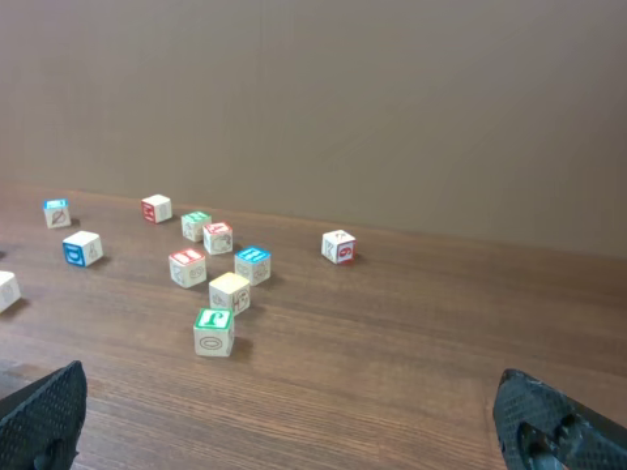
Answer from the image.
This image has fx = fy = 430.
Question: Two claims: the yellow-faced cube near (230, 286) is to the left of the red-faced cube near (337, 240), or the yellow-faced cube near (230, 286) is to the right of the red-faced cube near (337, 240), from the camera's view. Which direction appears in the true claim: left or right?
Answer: Left.

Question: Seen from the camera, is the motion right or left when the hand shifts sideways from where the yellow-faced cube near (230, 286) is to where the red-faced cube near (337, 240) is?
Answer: Right.

